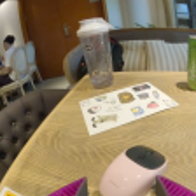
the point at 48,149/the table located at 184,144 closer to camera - The table located at 184,144
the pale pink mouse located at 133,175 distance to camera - 6.3 inches
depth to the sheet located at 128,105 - 14.5 inches
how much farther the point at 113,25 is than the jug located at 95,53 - 86.8 inches
